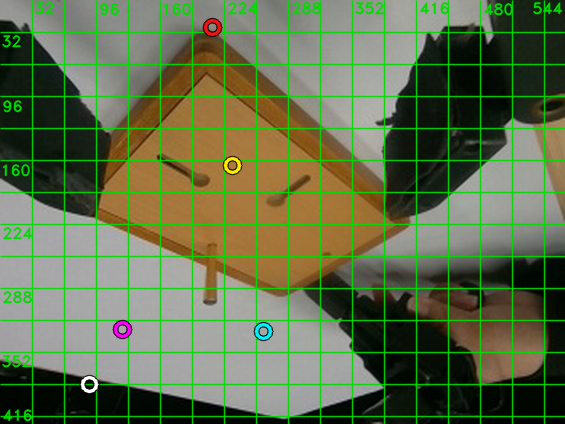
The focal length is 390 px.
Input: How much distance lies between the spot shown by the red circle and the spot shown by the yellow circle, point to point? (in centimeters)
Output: 6.4 cm
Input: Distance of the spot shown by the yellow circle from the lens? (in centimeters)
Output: 19.7 cm
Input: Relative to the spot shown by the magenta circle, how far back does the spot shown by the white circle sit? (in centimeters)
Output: 124.8 cm
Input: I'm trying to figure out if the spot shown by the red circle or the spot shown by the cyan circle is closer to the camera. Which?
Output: The spot shown by the red circle
